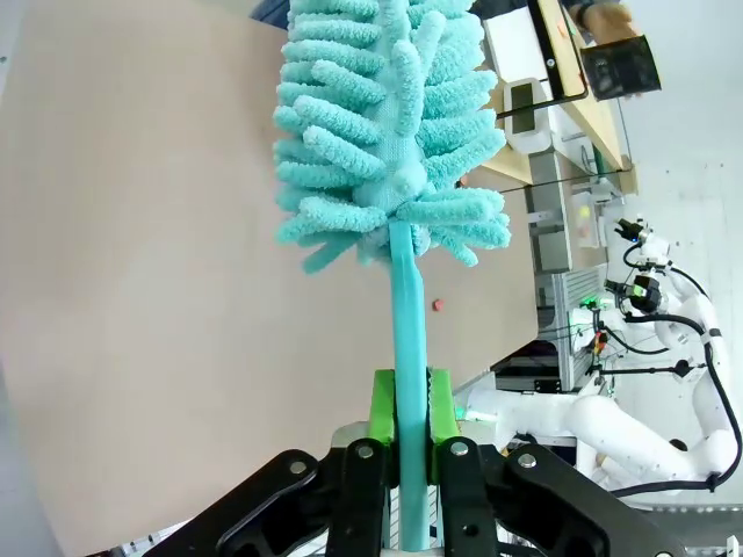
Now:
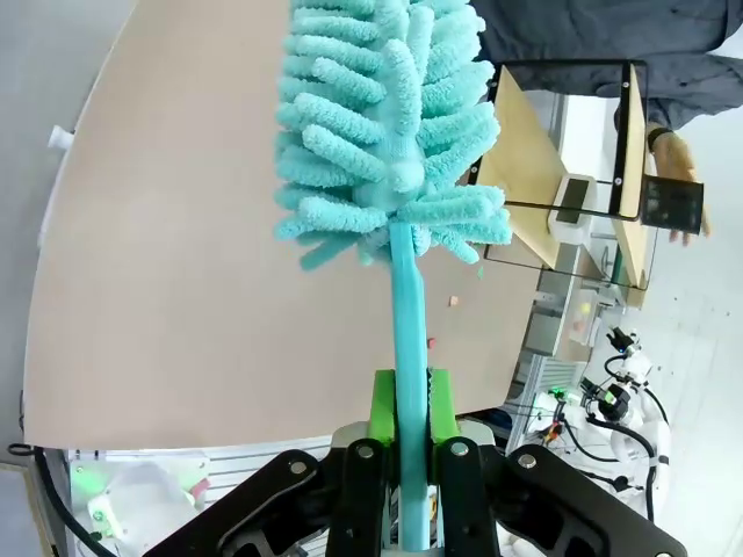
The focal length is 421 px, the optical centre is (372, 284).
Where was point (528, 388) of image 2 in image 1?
[559, 309]
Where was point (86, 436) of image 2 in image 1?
[126, 526]
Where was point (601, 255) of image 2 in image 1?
[580, 156]
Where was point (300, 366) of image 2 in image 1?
[308, 378]
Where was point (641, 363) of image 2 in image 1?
[658, 245]
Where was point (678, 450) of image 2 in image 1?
[725, 317]
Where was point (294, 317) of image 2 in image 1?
[282, 333]
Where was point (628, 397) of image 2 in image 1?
[657, 283]
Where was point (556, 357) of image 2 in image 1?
[574, 270]
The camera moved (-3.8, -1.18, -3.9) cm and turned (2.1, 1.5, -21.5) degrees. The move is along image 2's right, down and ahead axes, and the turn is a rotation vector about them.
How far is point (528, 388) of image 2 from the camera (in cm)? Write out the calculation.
Same point in image 1: (559, 309)
Lens distortion: too large to triangulate
Estimated depth ≈ 206.0 cm
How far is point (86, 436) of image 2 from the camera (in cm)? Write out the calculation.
Same point in image 1: (126, 526)
Lens distortion: too large to triangulate
Estimated depth ≈ 34.4 cm
